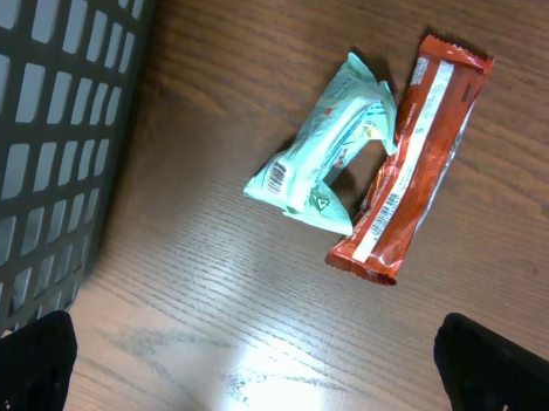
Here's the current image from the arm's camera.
Quick one: fingertip distance to the barcode @ (276, 170)? I need it in mm.
176 mm.

Report the distance the green packet lies ahead of the fingertips along the gripper's heading. I need it in mm.
167 mm.

I need to line up with the green packet. How far sideways? I need it in mm.
Right: 63 mm.

Up or down from the gripper's aim in the wrist cam: how far to the green packet? I need it in mm.
Up: 14 mm.

